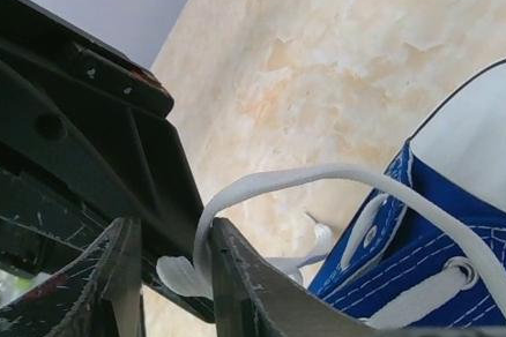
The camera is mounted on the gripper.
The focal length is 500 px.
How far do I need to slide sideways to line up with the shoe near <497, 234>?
9.4 centimeters right.

